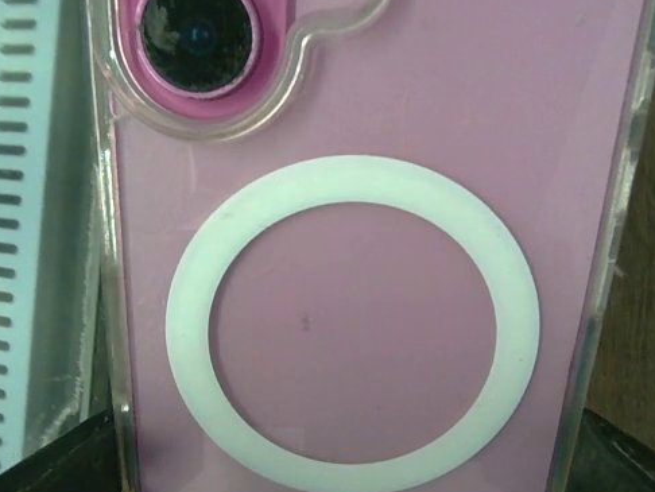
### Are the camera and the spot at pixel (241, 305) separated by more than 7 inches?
No

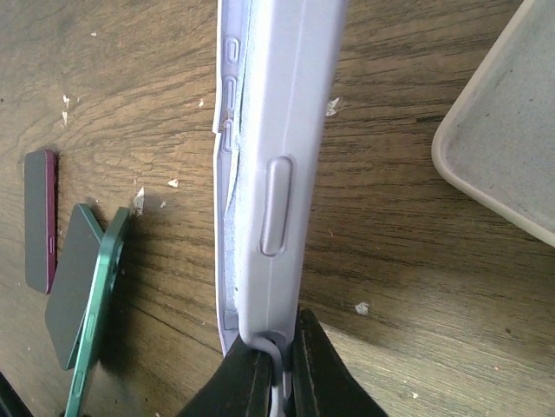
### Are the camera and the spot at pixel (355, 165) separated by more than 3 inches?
Yes

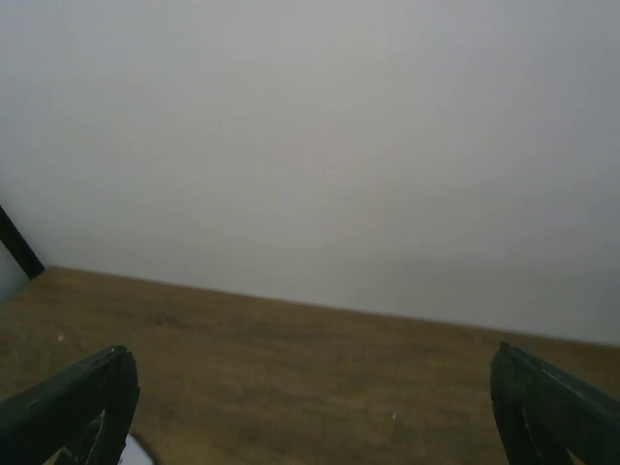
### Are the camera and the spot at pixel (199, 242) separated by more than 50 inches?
No

